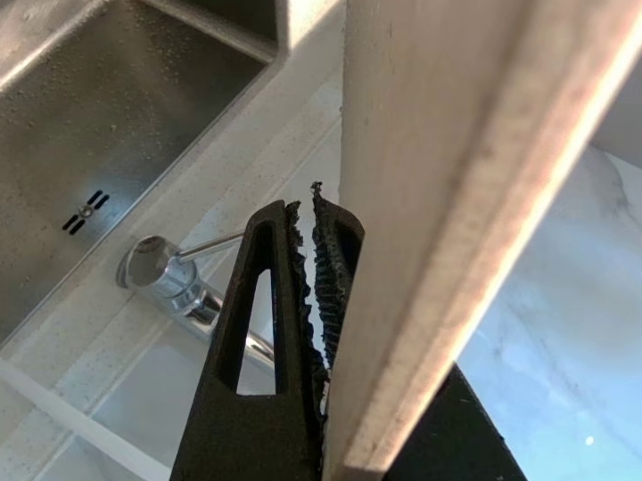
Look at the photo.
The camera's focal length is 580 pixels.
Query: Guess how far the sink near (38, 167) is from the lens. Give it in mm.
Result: around 509 mm
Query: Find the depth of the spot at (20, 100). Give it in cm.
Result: around 53.6 cm
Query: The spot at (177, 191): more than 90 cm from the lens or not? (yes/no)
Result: no
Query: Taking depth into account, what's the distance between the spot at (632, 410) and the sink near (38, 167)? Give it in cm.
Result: around 58.4 cm
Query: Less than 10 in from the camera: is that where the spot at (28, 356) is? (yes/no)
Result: no
